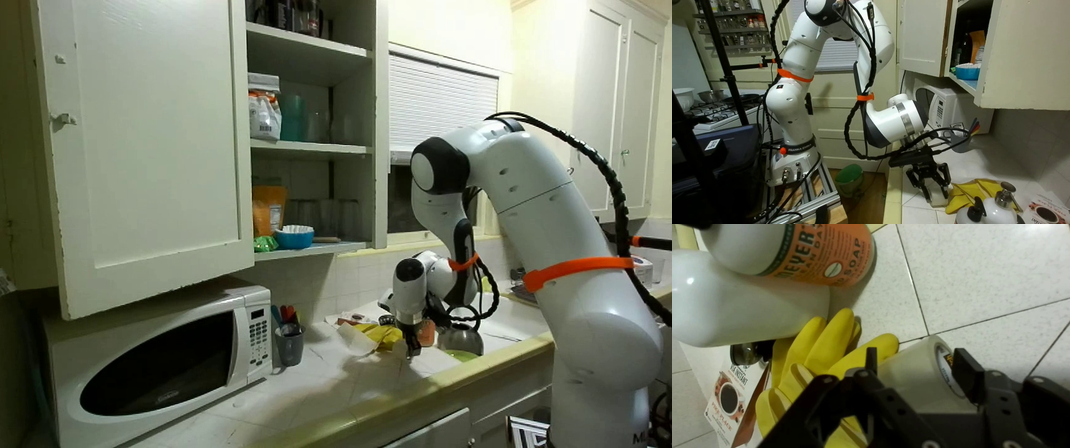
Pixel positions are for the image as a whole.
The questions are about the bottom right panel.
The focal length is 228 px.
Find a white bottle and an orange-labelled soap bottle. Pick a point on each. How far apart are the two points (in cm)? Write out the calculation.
White bottle: pixel (744, 305), depth ~ 16.5 cm
Orange-labelled soap bottle: pixel (817, 251), depth ~ 15.5 cm
Difference in the image plane ~ 6.6 cm
Depth difference = 16.5 - 15.5 = 1.0 cm
Total distance = sqrt(difference in the image plane**2 + depth difference**2) = sqrt(6.6**2 + 1.0**2) = 6.7 cm
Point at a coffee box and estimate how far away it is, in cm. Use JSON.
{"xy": [729, 398], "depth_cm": 34.1}
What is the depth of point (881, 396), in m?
0.10
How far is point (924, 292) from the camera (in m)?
0.20
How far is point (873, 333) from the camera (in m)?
0.23
